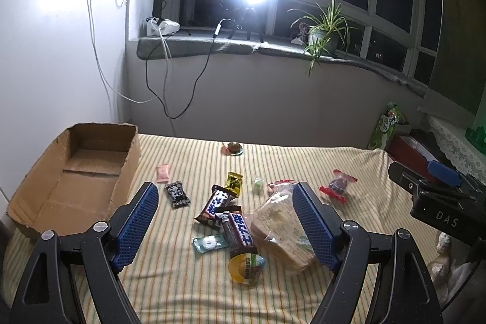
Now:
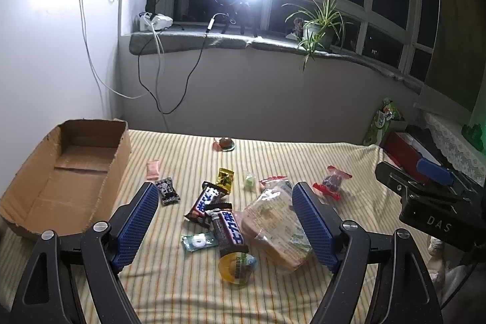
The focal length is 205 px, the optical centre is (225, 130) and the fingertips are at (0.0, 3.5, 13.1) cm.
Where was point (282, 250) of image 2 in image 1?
[291, 251]
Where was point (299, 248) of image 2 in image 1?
[306, 249]
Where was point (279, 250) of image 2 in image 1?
[288, 251]
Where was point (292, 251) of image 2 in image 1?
[300, 252]
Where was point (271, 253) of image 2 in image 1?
[280, 254]
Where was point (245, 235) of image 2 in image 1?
[255, 237]
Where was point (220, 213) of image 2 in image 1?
[230, 215]
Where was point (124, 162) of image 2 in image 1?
[134, 165]
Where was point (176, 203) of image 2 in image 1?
[186, 206]
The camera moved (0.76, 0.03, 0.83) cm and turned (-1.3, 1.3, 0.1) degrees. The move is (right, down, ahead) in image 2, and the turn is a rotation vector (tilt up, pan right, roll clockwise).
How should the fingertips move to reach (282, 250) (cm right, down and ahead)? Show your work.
Match in image 1: (291, 251)
Lens distortion: too large to triangulate
Depth by eye: about 20.6 cm
Right of the camera: about 6.7 cm
Down from the camera: about 14.2 cm
Offset = (right, down, depth) - fingertips = (6.7, 14.2, 20.6) - (0.0, 3.5, 13.1) = (6.7, 10.7, 7.5) cm
Is that point where the fingertips would close? no
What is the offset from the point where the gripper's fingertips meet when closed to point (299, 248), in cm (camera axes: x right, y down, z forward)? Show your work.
Match in image 1: (306, 249)
Lens distortion: too large to triangulate
Depth by eye: about 20.6 cm
Right of the camera: about 8.9 cm
Down from the camera: about 14.3 cm
Offset = (right, down, depth) - fingertips = (8.9, 14.3, 20.6) - (0.0, 3.5, 13.1) = (8.9, 10.8, 7.5) cm
Is that point where the fingertips would close? no
